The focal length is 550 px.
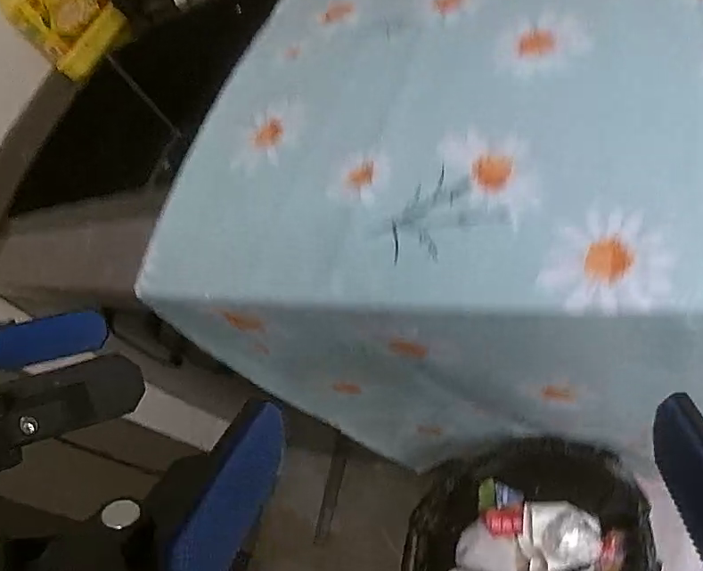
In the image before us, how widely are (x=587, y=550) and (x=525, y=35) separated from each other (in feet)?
1.533

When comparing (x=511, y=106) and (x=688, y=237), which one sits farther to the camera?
(x=511, y=106)

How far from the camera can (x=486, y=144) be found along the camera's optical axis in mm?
266

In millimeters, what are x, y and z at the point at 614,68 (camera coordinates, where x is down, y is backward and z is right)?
(-116, -249, 135)

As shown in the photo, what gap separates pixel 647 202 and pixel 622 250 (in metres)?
0.026

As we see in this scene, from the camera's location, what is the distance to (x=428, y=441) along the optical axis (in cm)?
58.7

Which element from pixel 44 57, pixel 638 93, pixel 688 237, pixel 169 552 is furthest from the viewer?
pixel 44 57

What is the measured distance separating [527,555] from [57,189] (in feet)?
2.446

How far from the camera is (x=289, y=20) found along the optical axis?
449 millimetres

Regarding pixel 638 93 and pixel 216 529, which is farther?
pixel 638 93

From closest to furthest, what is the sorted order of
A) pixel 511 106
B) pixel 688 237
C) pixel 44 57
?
pixel 688 237, pixel 511 106, pixel 44 57

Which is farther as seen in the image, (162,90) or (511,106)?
(162,90)

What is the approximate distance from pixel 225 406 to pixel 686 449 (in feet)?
3.561

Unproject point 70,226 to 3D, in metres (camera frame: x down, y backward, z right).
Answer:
(-0.051, -0.472, -0.270)

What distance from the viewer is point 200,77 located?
727mm

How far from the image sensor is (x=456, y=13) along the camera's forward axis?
0.337 metres

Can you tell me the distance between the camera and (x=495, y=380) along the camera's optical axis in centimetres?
31.3

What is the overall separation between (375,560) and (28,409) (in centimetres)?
106.4

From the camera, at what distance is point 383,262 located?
0.861ft

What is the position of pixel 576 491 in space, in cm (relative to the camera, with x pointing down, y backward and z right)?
(22.1, -51.4, 22.7)

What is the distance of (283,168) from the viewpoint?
1.107 ft

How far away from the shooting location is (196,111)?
79.7 centimetres

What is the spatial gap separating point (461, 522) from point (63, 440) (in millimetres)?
653
